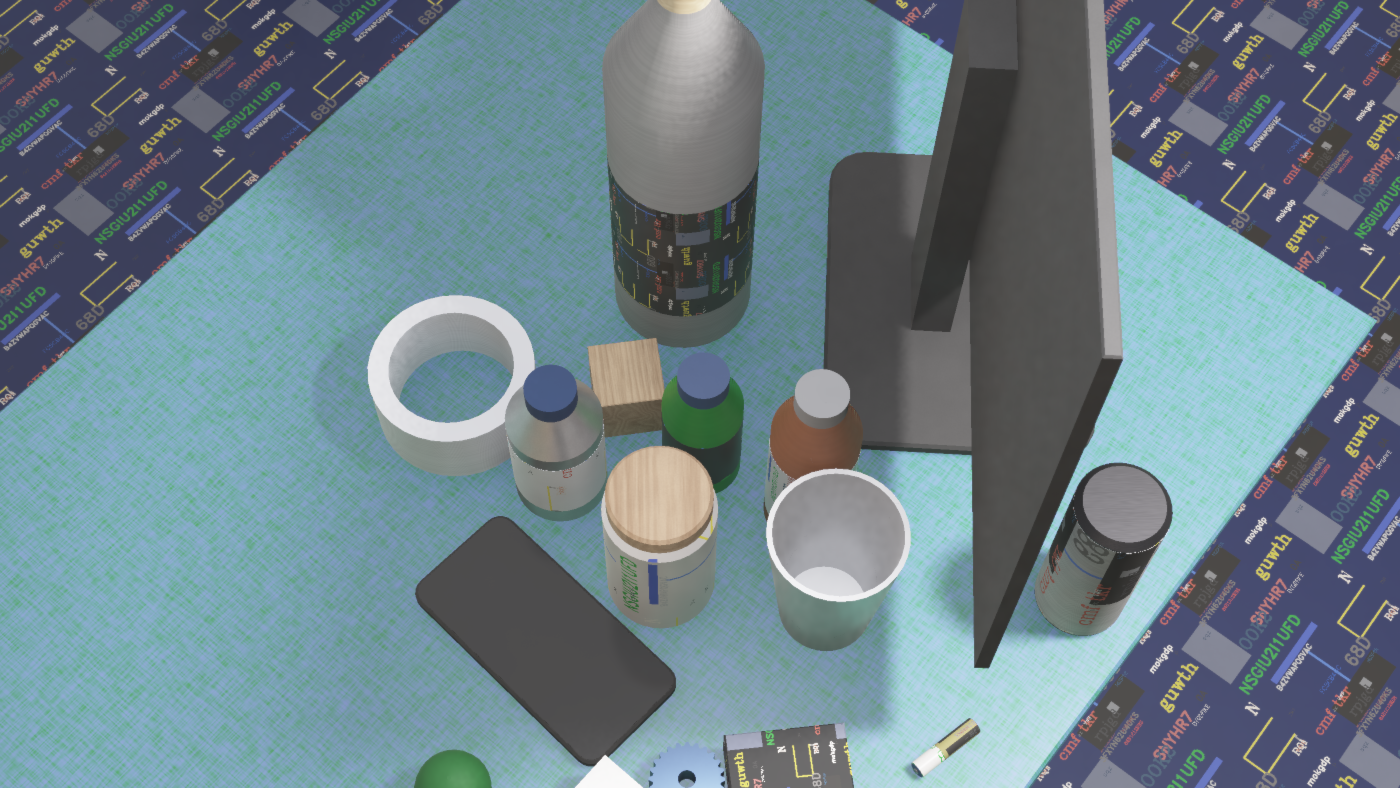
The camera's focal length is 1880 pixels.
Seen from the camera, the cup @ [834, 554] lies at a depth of 1113 millimetres.
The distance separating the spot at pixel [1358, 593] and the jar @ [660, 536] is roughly 1249 millimetres.
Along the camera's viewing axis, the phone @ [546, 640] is 1099 millimetres out.
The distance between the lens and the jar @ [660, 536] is 1002 millimetres.
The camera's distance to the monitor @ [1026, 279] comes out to 900 millimetres.
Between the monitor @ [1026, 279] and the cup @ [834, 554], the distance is 271 millimetres.
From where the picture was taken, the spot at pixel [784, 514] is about 1047 millimetres away.
